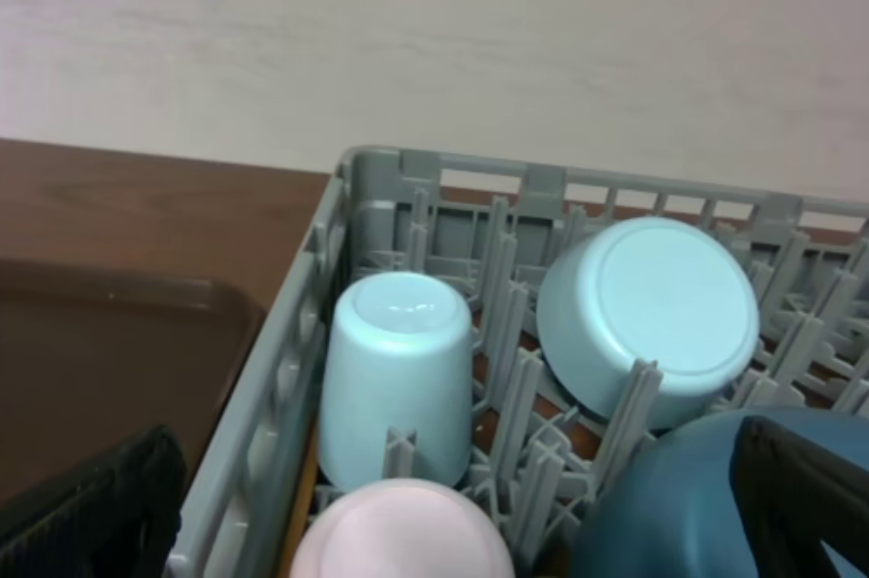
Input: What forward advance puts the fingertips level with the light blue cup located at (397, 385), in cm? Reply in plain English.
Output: Along the gripper's pointing direction, the light blue cup located at (397, 385) lies ahead of the fingertips by 10.8 centimetres.
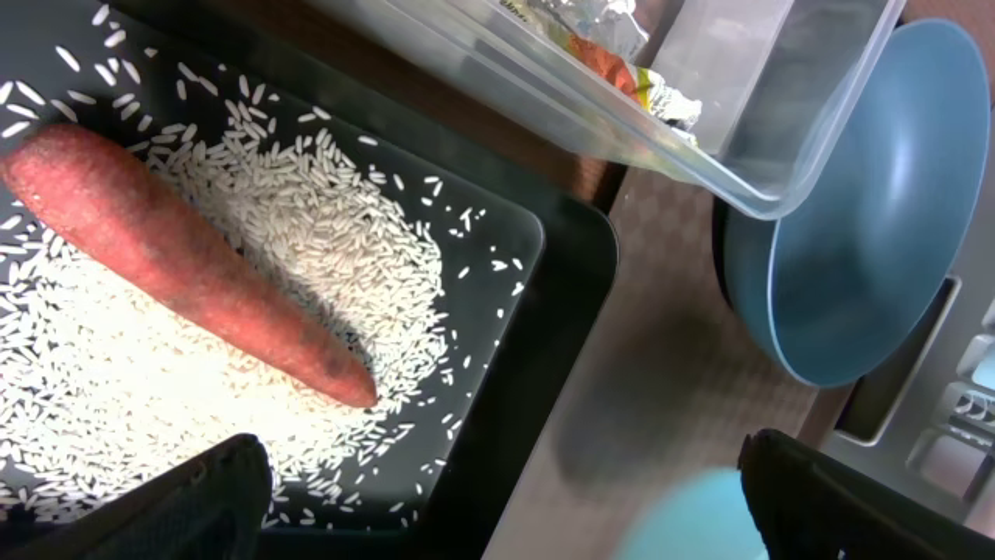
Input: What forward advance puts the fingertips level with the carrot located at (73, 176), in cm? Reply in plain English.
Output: Along the gripper's pointing direction, the carrot located at (73, 176) lies ahead of the fingertips by 5.3 centimetres.
